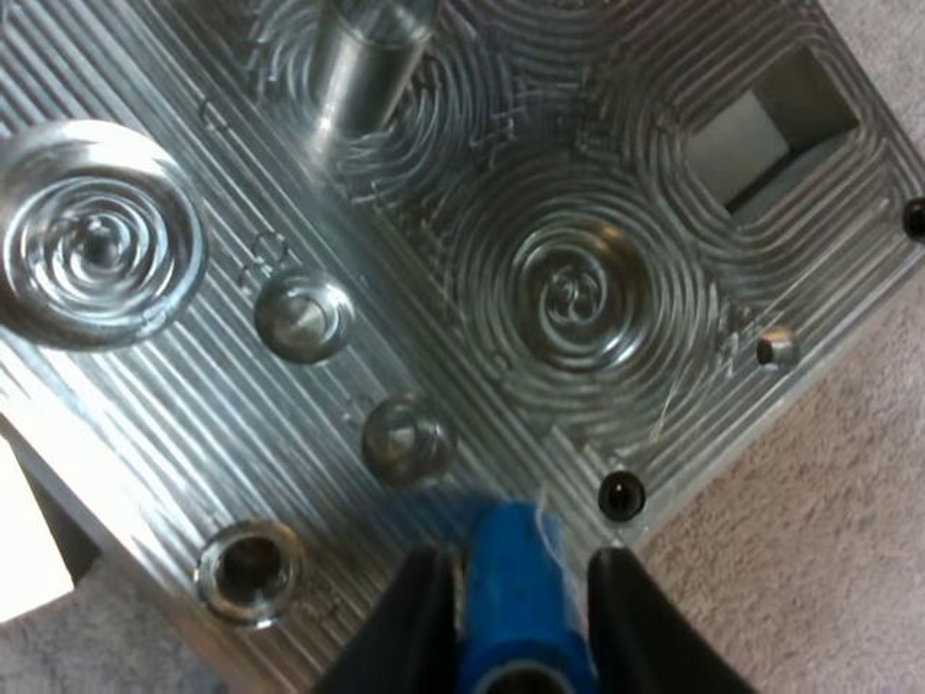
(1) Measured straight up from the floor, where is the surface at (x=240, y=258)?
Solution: Its height is 5.8 centimetres.
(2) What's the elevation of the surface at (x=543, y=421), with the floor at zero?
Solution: Its height is 5.8 centimetres.
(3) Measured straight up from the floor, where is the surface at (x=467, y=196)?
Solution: It's 5.8 centimetres up.
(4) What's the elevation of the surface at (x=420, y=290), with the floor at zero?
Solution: It's 5.8 centimetres up.
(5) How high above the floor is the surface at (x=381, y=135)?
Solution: It's 5.8 centimetres up.
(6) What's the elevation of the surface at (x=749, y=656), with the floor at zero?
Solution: Its height is 0.0 centimetres.
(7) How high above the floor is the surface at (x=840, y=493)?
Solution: It's 0.0 centimetres up.
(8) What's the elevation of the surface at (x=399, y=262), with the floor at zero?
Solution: Its height is 5.8 centimetres.
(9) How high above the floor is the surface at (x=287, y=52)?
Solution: Its height is 5.8 centimetres.
